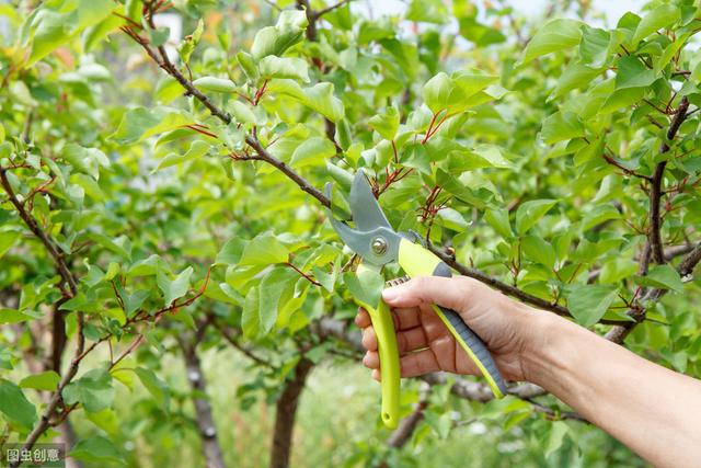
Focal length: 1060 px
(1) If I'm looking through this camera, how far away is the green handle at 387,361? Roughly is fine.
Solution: 85 centimeters
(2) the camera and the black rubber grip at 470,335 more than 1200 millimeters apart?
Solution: No
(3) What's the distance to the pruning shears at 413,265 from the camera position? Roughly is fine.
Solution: 82 centimeters
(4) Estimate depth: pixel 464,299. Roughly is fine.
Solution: 81 centimeters
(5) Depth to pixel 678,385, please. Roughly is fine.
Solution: 79 centimeters
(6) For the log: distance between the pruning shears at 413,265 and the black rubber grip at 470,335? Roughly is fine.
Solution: 7 centimeters
